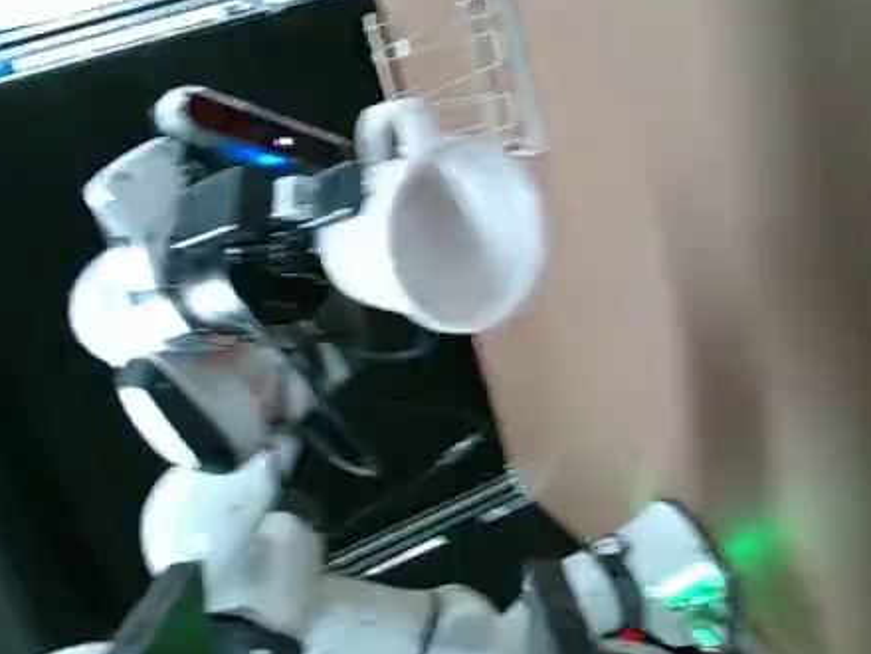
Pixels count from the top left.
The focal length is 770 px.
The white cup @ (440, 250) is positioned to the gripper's right.
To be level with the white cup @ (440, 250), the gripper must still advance 8 inches.
